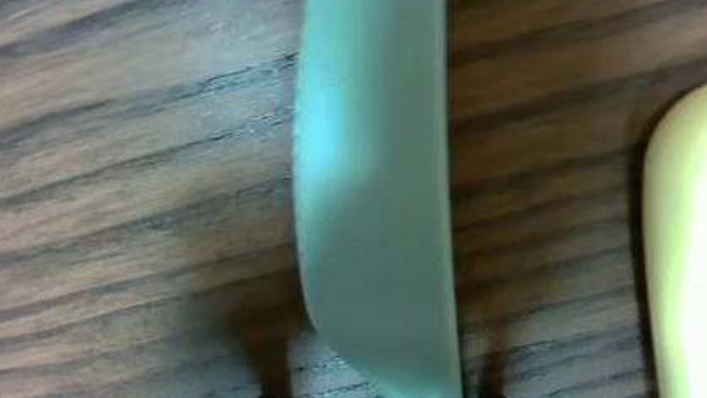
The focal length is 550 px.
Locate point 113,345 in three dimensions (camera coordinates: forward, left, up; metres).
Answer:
(0.091, 0.040, -0.024)

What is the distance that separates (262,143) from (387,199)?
0.019 meters

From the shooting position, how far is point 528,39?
7.1 centimetres

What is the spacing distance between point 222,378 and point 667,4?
0.087 m

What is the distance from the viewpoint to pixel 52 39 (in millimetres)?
74

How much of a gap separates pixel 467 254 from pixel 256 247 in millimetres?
32

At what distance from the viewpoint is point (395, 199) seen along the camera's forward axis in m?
0.075

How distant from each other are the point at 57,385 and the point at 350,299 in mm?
55

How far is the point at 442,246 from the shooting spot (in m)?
0.078

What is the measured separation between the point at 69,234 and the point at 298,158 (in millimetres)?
38

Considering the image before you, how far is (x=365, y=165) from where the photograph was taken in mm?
74

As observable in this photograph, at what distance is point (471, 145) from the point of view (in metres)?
0.077

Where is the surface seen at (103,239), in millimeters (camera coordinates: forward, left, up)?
(84, 38, -6)

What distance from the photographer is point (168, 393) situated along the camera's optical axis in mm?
94

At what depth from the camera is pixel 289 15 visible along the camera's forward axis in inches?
2.82

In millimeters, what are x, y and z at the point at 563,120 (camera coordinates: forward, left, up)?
(75, -29, 11)

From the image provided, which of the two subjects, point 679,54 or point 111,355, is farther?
point 111,355

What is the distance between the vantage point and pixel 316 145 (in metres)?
0.074

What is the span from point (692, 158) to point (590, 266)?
21 millimetres
